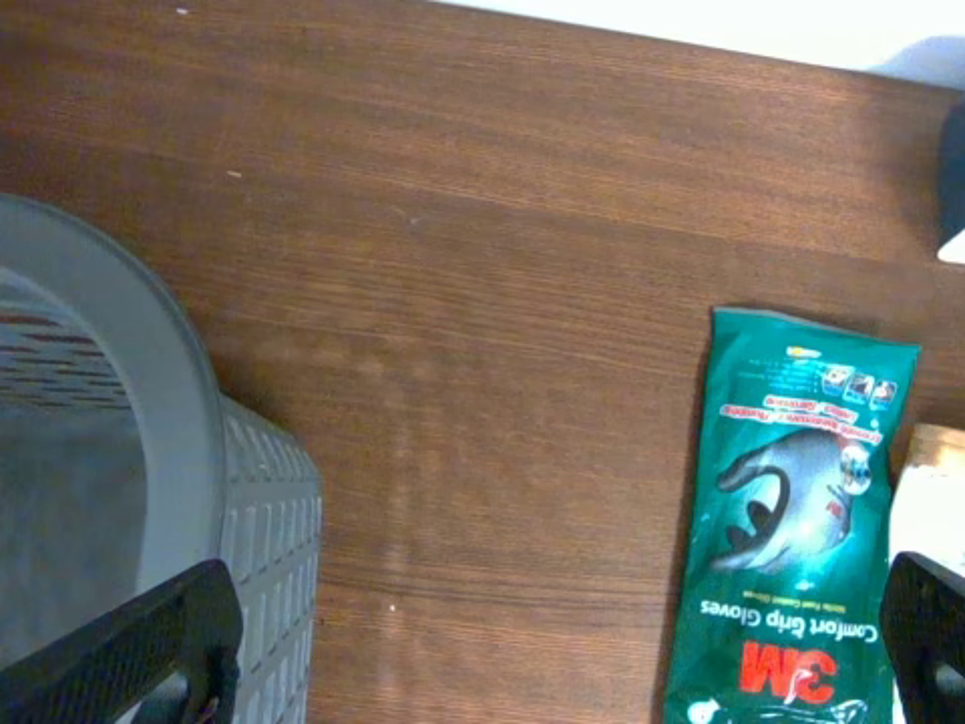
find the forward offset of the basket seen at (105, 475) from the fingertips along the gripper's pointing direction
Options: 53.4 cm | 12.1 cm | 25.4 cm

25.4 cm

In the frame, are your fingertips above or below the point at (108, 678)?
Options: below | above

above

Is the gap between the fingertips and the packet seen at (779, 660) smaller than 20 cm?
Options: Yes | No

No

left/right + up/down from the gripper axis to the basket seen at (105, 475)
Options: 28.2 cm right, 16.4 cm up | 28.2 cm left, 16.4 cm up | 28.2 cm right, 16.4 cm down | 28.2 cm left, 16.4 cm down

28.2 cm left, 16.4 cm down

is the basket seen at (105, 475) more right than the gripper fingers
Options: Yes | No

No

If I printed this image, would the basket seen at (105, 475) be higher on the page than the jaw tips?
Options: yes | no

yes

